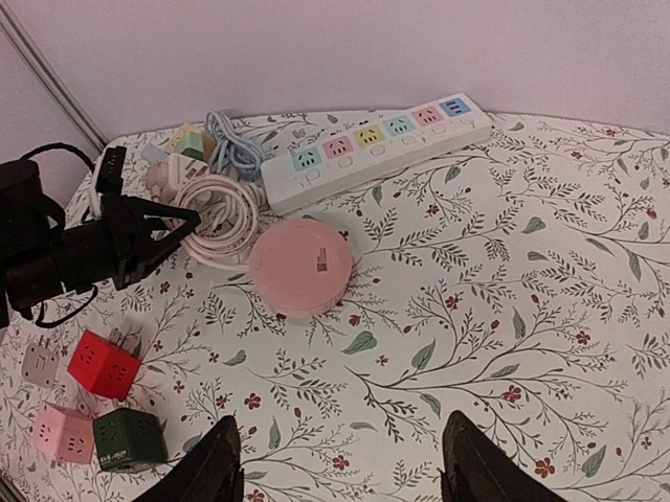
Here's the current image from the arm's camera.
Q1. which is nearer, the pink socket near (300, 260) or the long white power strip near (426, 131)
(1) the long white power strip (2) the pink socket
A1. (2) the pink socket

Q2. Ignore everything else; how wide is the pink socket near (300, 260)?
(1) 46 millimeters (2) 98 millimeters (3) 22 millimeters (4) 10 millimeters
A2. (2) 98 millimeters

